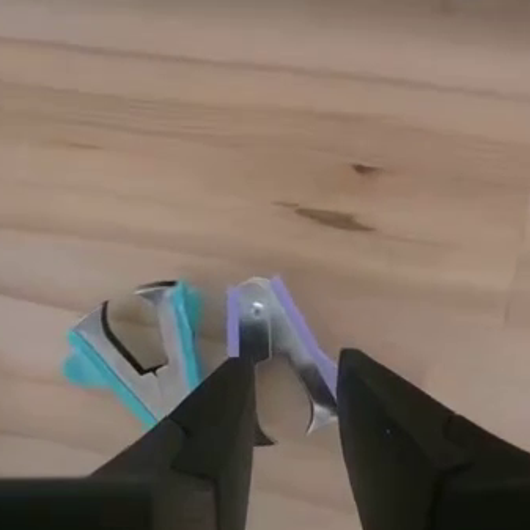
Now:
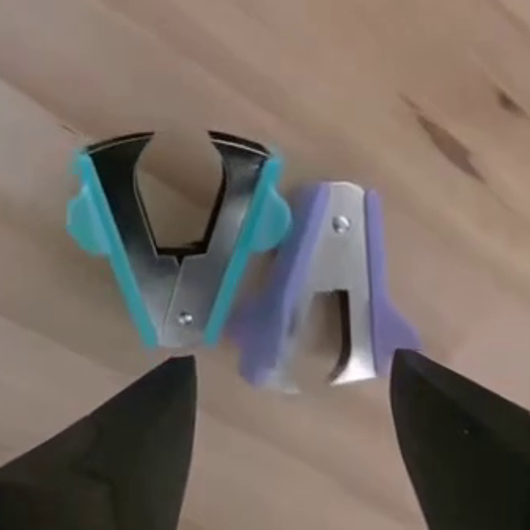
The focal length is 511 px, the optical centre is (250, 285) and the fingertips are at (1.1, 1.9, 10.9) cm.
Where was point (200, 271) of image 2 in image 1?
[169, 375]
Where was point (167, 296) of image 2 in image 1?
[157, 399]
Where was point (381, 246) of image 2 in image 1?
[296, 312]
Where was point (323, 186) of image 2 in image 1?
[233, 288]
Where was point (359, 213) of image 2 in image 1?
[270, 295]
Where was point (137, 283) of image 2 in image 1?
[138, 396]
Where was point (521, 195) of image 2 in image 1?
[416, 227]
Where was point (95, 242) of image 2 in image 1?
[90, 380]
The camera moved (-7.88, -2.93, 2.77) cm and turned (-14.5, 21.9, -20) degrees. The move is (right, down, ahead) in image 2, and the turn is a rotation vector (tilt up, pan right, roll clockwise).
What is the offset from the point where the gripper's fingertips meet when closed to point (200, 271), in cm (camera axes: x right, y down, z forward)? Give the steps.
Match in image 1: (169, 375)
Lens distortion: small
With the camera's turn undone = (169, 375) rotated by (14.5, -21.9, 20) degrees = (-59, 173)
Disparity in x = -59 - 200 = -259 px
Pixels from centre = -59 - 250 = -309 px
Depth = (focal length * move right - pixels from centre * move ahead) / disparity = (511 * (-7.88) - (-309) * 2.77) / (-259) = (-4026.68 - (-855.93)) / (-259) = -3170.75 / (-259) = 12.2 cm
Right of the camera = (x - centre x) * depth / focal length = (200 - 250) * 12.2 / 511 = -1.2 cm
Down from the camera = (y - centre y) * depth / focal length = (271 - 285) * 12.2 / 511 = -0.3 cm
From the fingertips = (right, down, depth) - fingertips = (-1.2, -0.3, 12.2) - (1.1, 1.9, 10.9) = (-2.3, -2.2, 1.3) cm
Between the fingers? no
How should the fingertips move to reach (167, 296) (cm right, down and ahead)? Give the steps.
Match in image 1: (157, 399)
Lens distortion: small
With the camera's turn undone = (157, 399) rotated by (14.5, -21.9, 20) degrees = (-82, 195)
Disparity in x = -82 - 167 = -249 px
Pixels from centre = -82 - 250 = -332 px
Depth = (focal length * move right - pixels from centre * move ahead) / disparity = (511 * (-7.88) - (-332) * 2.77) / (-249) = (-4026.68 - (-919.64)) / (-249) = -3107.04 / (-249) = 12.5 cm
Right of the camera = (x - centre x) * depth / focal length = (167 - 250) * 12.5 / 511 = -2.0 cm
Down from the camera = (y - centre y) * depth / focal length = (296 - 285) * 12.5 / 511 = 0.3 cm
From the fingertips = (right, down, depth) - fingertips = (-2.0, 0.3, 12.5) - (1.1, 1.9, 10.9) = (-3.1, -1.6, 1.6) cm
Between the fingers? no
